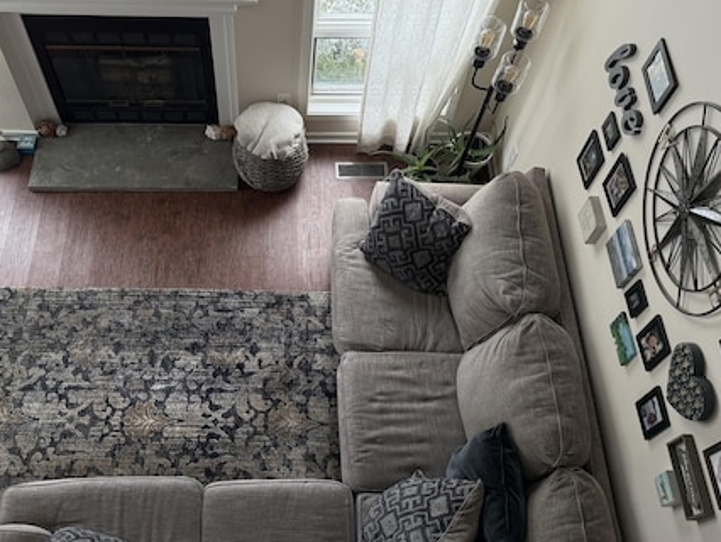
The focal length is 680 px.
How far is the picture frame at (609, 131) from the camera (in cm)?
251.0
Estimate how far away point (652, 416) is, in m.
2.156
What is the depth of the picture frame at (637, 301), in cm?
227.9
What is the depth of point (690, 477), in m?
1.960
